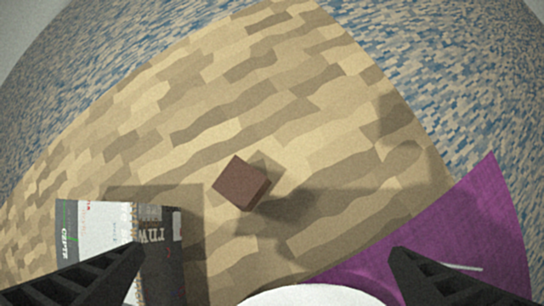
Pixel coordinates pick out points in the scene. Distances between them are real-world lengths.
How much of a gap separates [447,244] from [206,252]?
19.4 cm

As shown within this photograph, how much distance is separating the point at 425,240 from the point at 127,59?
195.6 cm

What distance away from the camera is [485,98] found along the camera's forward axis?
103.9 cm

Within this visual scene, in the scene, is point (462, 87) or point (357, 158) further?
point (462, 87)

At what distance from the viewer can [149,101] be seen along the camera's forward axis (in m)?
0.200

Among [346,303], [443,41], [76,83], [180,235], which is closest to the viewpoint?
[346,303]

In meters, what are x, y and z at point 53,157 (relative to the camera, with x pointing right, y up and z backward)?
(-0.291, -0.006, -0.204)

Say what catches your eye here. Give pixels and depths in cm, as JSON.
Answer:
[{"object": "cube", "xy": [241, 184], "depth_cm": 14.2}]

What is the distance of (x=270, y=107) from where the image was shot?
7.20 inches

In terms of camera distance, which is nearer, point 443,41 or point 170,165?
point 170,165

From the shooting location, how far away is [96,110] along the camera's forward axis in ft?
0.687

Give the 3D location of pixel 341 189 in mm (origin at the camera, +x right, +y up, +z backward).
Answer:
(51, -26, -160)

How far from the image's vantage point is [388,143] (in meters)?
0.165

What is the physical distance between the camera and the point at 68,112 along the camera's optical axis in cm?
139.5

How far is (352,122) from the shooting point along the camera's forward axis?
172mm

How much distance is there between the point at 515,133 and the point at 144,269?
1999 mm

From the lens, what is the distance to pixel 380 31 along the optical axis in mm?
1236

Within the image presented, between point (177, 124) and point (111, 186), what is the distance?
3.62 inches
